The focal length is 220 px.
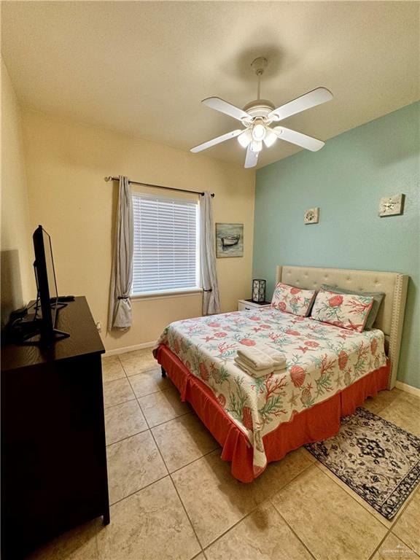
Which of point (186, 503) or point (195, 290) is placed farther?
point (195, 290)

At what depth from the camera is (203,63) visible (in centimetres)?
170

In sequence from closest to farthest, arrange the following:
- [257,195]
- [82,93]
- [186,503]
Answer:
[186,503] → [82,93] → [257,195]

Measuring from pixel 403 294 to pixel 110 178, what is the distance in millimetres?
3498

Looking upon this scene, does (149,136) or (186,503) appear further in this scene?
(149,136)

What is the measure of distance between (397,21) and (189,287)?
3.17 m

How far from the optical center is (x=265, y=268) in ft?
12.7

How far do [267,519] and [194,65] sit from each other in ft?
9.92

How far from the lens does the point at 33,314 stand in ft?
5.04

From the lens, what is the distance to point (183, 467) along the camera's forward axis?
4.79ft

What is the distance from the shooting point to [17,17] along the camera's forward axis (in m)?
1.37

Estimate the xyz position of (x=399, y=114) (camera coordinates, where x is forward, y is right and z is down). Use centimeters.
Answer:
(219, 189, -164)

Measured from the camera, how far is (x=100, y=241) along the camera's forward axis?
278 centimetres

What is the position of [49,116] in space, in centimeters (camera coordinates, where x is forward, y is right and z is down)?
(239, -174, -178)

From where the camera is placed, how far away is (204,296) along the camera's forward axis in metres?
3.53

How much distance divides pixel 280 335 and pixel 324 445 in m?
0.86

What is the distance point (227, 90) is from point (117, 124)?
136 centimetres

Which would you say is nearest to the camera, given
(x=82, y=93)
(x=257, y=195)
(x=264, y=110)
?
(x=264, y=110)

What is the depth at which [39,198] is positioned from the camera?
2.41 m

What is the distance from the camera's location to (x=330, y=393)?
1.67 meters

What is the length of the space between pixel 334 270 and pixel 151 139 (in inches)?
115

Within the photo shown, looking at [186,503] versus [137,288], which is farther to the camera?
[137,288]

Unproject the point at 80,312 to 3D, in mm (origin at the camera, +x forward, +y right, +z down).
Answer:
(1651, -972, 244)
